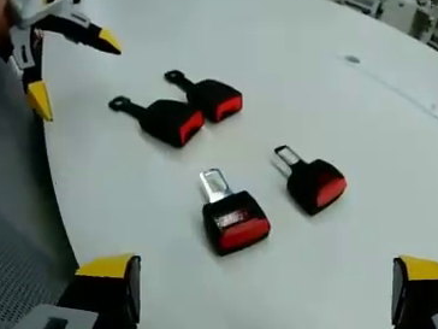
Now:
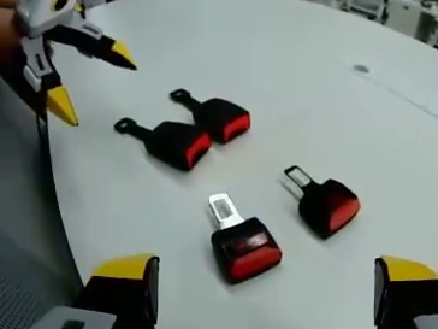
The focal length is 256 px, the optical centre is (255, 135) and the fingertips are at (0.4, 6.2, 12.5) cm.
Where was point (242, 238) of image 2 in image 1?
[232, 211]
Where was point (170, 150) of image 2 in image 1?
[163, 127]
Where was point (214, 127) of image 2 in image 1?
[207, 106]
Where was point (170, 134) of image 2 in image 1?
[164, 112]
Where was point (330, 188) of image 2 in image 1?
[317, 167]
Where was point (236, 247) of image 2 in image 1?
[226, 219]
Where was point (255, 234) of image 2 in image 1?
[245, 207]
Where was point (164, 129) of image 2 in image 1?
[158, 107]
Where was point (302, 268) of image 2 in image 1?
[289, 242]
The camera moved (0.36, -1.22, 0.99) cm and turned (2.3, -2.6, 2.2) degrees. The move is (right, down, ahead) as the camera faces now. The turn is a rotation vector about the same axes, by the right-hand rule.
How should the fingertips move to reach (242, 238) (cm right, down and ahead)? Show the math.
Match in image 1: (232, 211)
Lens distortion: too large to triangulate
Depth ≈ 20.2 cm
Right of the camera ≈ -1.2 cm
Down from the camera ≈ 8.6 cm
From the fingertips = (right, down, depth) − fingertips = (-1.2, 8.6, 20.2) − (0.4, 6.2, 12.5) = (-1.6, 2.4, 7.7) cm
If I closed now, would that point be between the fingertips? no
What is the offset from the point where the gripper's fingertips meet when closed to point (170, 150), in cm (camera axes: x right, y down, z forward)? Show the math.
Match in image 1: (163, 127)
Lens distortion: small
Corrected for the turn = (163, 127) rotated by (-2.3, 2.6, -2.2) degrees = (176, 141)
Disparity in y = 141 − 150 = -9 px, too small to triangulate
Depth ≈ 27.8 cm
Right of the camera ≈ -9.7 cm
Down from the camera ≈ 1.6 cm
From the fingertips = (right, down, depth) − fingertips = (-9.7, 1.6, 27.8) − (0.4, 6.2, 12.5) = (-10.1, -4.6, 15.3) cm
If I closed now, would that point be between the fingertips? no
